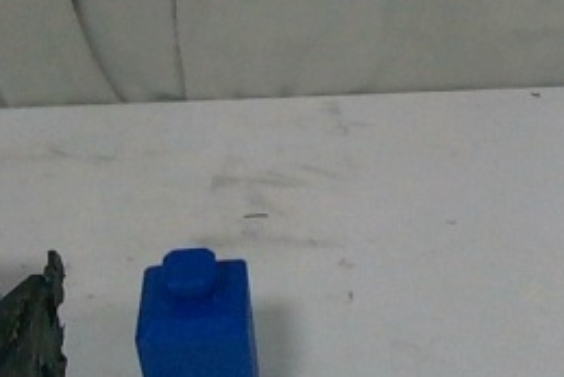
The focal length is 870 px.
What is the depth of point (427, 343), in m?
0.43
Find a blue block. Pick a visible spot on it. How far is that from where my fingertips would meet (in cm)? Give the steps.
Where the fingertips would meet: pixel (376, 279), depth ≈ 10.0 cm
Blue block: pixel (199, 356), depth ≈ 34.9 cm
Forward = object depth - fingertip depth = 34.9 - 10.0 = 24.9 cm
Right of the fingertips ≈ -5.2 cm
Down from the fingertips ≈ 8.7 cm
Total distance = √(forward² + right² + down²) = √(24.9² + (-5.2)² + 8.7²) = 26.9 cm
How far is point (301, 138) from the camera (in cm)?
58.5
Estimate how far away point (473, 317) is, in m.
0.44
